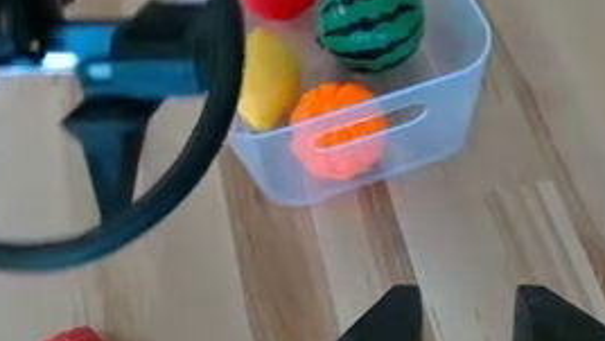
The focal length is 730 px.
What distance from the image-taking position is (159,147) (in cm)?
44.6

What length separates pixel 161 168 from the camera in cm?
43.8

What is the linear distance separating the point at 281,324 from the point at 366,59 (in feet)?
0.502

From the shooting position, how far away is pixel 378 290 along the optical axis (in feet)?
1.220

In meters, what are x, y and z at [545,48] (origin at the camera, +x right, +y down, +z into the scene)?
(0.149, -0.075, 0.434)

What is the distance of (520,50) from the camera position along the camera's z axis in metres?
0.437

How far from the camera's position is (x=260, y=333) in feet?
1.220

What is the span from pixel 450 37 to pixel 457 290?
16.6 cm

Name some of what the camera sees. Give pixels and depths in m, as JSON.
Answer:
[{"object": "lemon", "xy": [272, 75], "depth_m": 0.408}, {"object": "striped watermelon", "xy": [369, 16], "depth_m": 0.401}]

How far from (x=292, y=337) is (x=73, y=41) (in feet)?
0.570

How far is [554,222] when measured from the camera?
37.3cm

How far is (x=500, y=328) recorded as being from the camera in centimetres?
34.9

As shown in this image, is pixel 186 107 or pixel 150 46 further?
pixel 186 107

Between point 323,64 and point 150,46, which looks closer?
point 150,46

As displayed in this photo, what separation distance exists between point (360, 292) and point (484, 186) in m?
0.090

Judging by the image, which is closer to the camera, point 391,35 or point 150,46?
point 150,46

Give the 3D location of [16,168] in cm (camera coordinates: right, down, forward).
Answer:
(-16.3, -0.1, 45.5)

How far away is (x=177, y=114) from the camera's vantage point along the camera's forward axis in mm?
456
